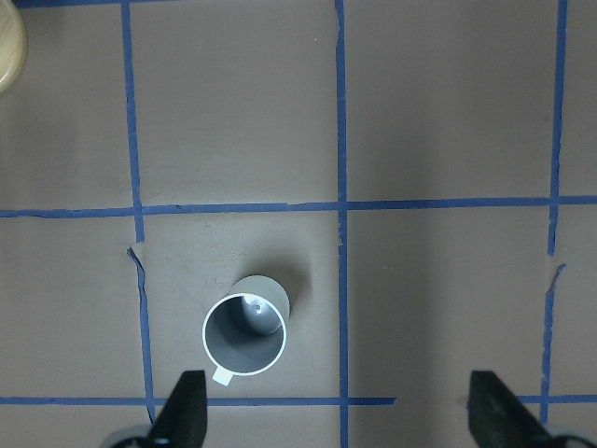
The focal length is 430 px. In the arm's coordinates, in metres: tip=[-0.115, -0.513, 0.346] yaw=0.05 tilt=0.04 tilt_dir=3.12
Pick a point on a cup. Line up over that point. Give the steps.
Cup: at (244, 335)
Going straight down, the gripper lands at: (324, 243)
Offset right in the picture ≈ -0.094 m
Offset up in the picture ≈ -0.106 m
Picture right, in the arm's axes = (cos(yaw), sin(yaw)) = (cos(0.05), sin(0.05)) = (0.999, 0.050)
Picture up, in the arm's axes = (-sin(yaw), cos(yaw)) = (-0.050, 0.999)
Move = offset right * picture right + offset up * picture up = -0.094 * (0.999, 0.050) + (-0.106) * (-0.050, 0.999) = (-0.089, -0.111) m
Target = tip + move = (-0.115, -0.513) + (-0.089, -0.111) = (-0.204, -0.624) m
Distance to move = sqrt((-0.089)^2 + (-0.111)^2) = 0.142 m
Lined up already (within 0.02 m)? 0.142 >= 0.02, so no
